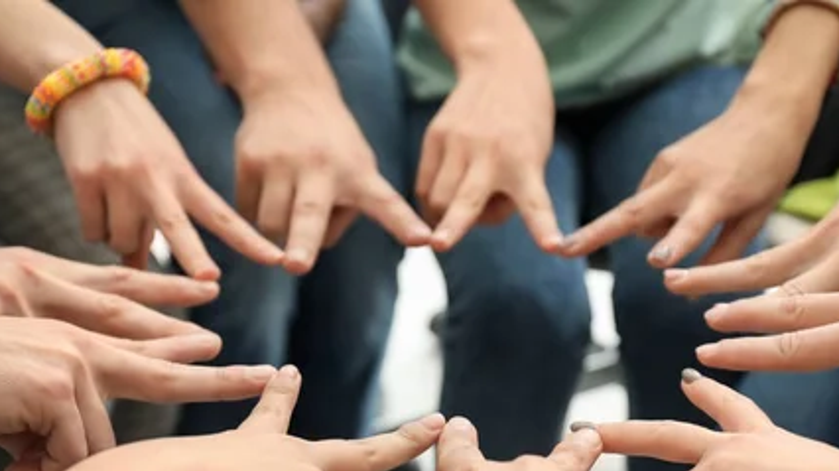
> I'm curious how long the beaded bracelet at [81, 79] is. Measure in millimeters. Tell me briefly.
Estimated 68 mm.
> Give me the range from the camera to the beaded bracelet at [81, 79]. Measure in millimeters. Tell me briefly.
I'd estimate 847 mm.
